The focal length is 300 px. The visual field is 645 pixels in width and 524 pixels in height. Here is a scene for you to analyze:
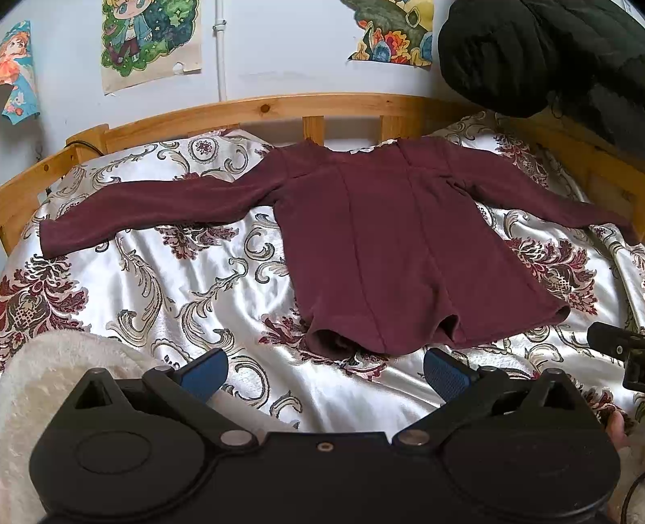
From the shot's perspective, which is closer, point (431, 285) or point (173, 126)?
point (431, 285)

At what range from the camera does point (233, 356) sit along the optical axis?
0.28 metres

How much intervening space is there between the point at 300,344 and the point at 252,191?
1.011ft

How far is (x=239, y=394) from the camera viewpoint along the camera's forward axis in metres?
0.24

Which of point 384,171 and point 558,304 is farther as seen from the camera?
point 384,171

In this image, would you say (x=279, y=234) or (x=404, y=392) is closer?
(x=404, y=392)

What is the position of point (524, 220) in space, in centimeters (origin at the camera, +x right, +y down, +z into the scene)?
(35.7, -7.8, 44.6)

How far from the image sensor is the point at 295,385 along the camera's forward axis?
0.779ft

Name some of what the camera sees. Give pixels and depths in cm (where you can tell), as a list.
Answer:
- white satin cover (169,290): 31.9 cm
- cream fleece blanket (35,387)

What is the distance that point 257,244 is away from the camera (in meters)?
0.43

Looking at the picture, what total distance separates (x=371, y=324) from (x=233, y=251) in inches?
9.32

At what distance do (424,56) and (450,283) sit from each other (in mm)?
673

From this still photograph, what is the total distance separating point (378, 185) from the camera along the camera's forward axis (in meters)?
0.53

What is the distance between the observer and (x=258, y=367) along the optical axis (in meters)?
0.26

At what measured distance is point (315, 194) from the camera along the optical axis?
509mm

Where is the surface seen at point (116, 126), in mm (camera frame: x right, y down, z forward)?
(-510, -343, 566)

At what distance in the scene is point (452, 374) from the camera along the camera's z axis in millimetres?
102

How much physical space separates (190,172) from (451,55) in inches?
21.48
